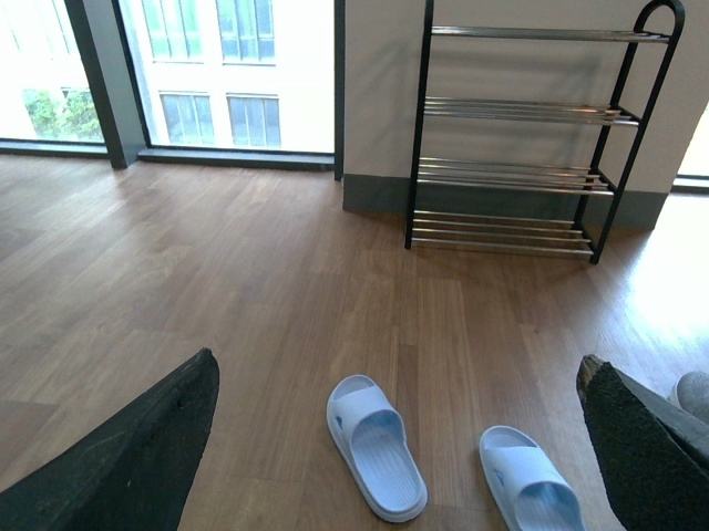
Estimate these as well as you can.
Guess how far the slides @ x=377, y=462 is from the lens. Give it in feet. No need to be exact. 2
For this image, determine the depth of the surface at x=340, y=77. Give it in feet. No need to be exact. 5
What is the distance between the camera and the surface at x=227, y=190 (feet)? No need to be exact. 5
